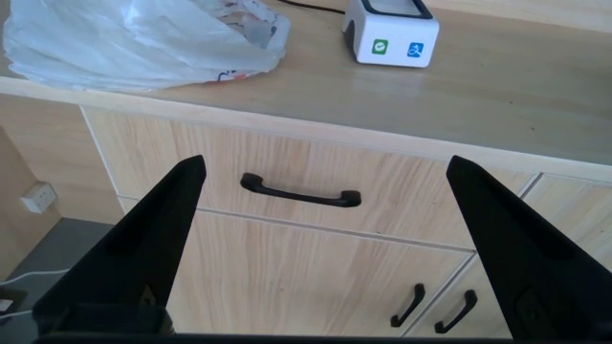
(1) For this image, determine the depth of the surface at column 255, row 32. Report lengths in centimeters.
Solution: 37.7 centimeters from the camera.
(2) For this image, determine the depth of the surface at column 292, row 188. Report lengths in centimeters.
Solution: 33.2 centimeters from the camera.
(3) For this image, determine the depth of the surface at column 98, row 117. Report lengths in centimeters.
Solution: 29.4 centimeters from the camera.
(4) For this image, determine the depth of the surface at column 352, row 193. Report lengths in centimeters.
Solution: 32.1 centimeters from the camera.
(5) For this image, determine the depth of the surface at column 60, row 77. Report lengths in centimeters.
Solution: 26.2 centimeters from the camera.
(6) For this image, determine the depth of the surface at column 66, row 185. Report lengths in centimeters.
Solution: 115.9 centimeters from the camera.
